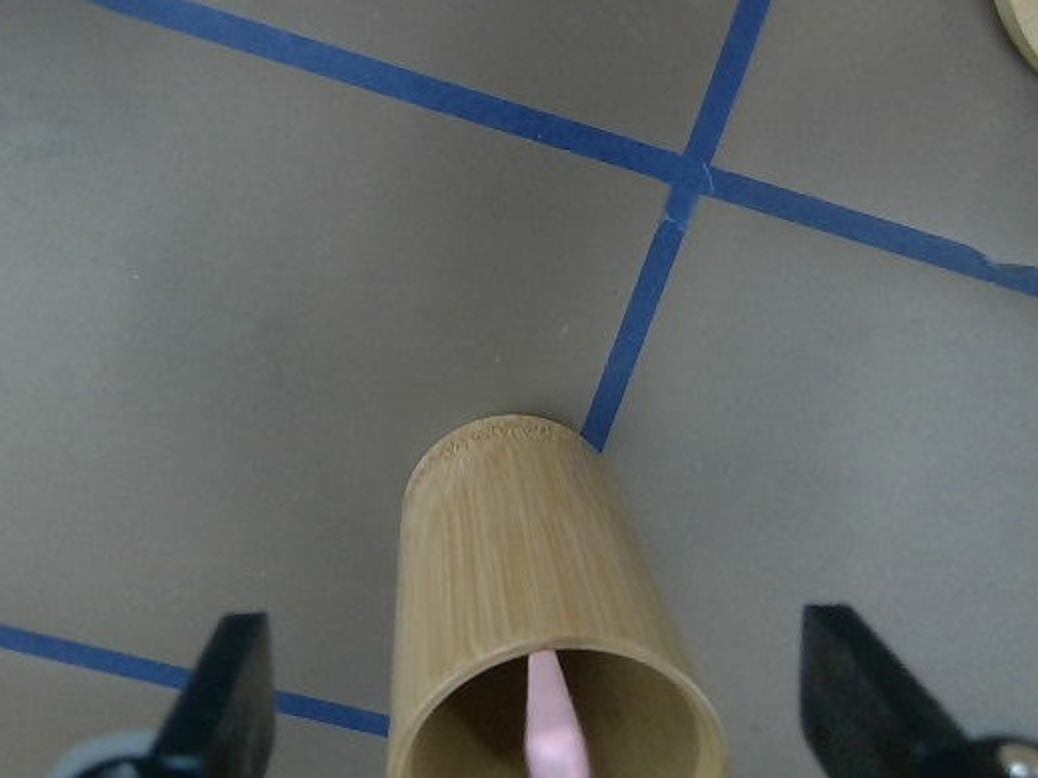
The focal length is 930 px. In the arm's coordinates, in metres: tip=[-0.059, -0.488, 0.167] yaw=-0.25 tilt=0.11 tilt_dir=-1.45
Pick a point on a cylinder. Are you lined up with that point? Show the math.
Cylinder: at (523, 563)
Going straight down, the gripper lands at: (476, 361)
Offset right in the picture ~ 0.006 m
Offset up in the picture ~ -0.029 m
Picture right, in the arm's axes = (cos(yaw), sin(yaw)) = (cos(-0.25), sin(-0.25)) = (0.969, -0.247)
Picture up, in the arm's axes = (-sin(yaw), cos(yaw)) = (0.247, 0.969)
Move = offset right * picture right + offset up * picture up = 0.006 * (0.969, -0.247) + (-0.029) * (0.247, 0.969) = (-0.001, -0.030) m
Target = tip + move = (-0.059, -0.488) + (-0.001, -0.030) = (-0.060, -0.518) m
Distance to move = sqrt((-0.001)**2 + (-0.030)**2) = 0.030 m
Lined up (within 0.02 m)? 0.030 >= 0.02, so no
